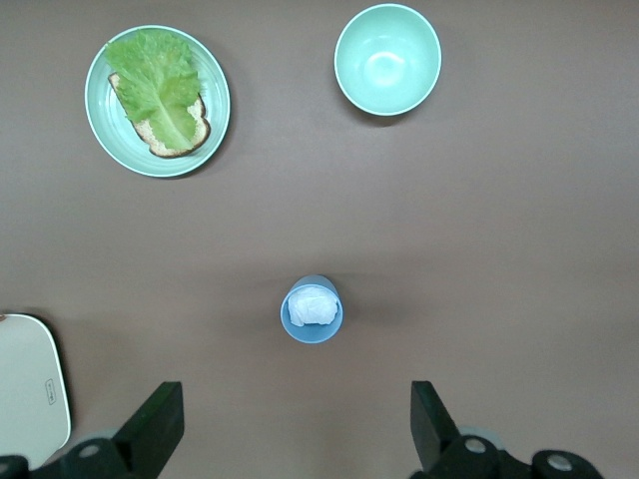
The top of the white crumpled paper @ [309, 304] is 6.6 centimetres above the work surface.
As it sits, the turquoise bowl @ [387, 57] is 4.2 centimetres tall.
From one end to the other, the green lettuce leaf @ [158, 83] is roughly 16.0 centimetres.
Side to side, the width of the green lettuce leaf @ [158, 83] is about 11.1 centimetres.
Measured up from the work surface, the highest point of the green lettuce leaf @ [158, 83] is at 3.8 centimetres.
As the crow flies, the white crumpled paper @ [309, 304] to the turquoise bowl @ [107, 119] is 38.7 centimetres.
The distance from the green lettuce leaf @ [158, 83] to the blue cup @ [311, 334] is 39.4 centimetres.
